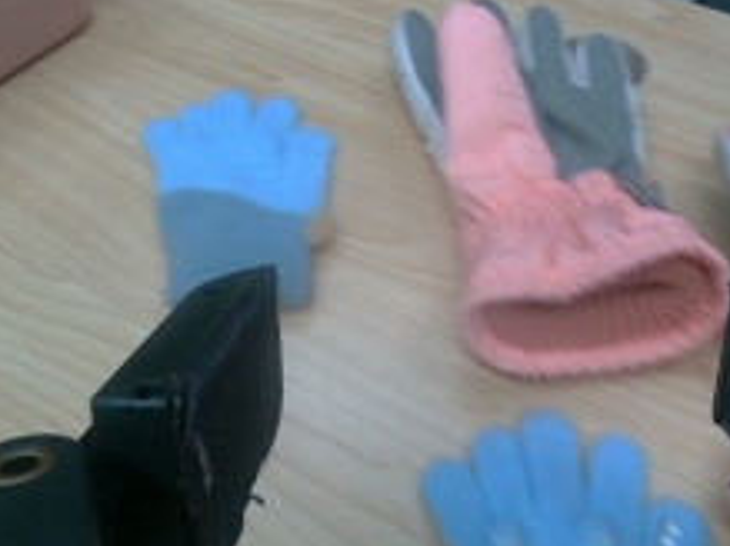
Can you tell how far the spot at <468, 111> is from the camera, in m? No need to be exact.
That's 0.30 meters.
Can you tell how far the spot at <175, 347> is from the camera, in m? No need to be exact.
That's 0.08 meters.
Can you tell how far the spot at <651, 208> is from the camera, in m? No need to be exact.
That's 0.26 meters.
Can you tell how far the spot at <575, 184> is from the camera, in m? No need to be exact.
That's 0.28 meters.
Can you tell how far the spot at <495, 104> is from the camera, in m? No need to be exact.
That's 0.29 meters.
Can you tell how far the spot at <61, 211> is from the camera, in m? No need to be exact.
That's 0.33 meters.
